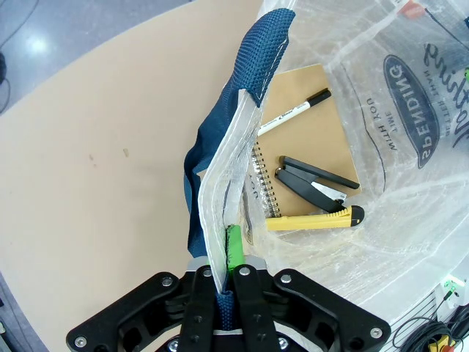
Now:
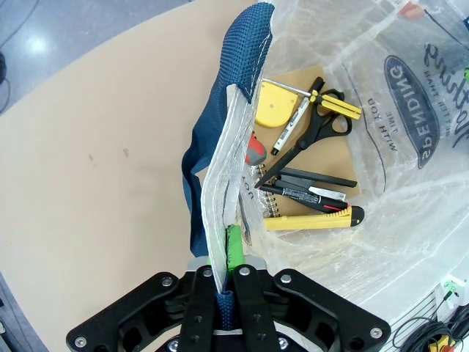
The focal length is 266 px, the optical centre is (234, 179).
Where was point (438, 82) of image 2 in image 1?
[438, 82]
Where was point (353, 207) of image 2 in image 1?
[353, 206]
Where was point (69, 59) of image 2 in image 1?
[69, 59]
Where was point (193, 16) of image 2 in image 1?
[192, 16]
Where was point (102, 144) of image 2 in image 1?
[102, 144]
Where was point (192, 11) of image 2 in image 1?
[191, 11]
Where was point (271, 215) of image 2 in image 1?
[272, 215]
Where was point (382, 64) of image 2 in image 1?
[381, 63]
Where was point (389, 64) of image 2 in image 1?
[388, 63]
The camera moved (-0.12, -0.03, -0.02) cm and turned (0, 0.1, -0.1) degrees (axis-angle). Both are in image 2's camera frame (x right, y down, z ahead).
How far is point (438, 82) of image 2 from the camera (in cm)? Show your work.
In image 1: (438, 82)
Lens distortion: too large to triangulate
Depth by eye ≈ 20.7 cm
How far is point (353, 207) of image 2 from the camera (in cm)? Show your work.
In image 1: (353, 206)
Lens distortion: too large to triangulate
Depth by eye ≈ 32.7 cm
